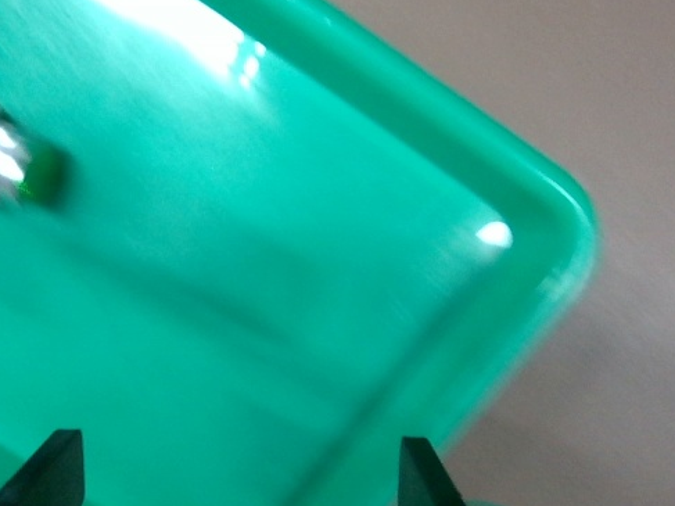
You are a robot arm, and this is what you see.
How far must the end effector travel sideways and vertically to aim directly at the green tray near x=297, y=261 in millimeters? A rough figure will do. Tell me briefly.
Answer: Go 19 millimeters right and 58 millimeters up.
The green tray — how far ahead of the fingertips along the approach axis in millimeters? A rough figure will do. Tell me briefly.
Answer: It's 60 millimeters.
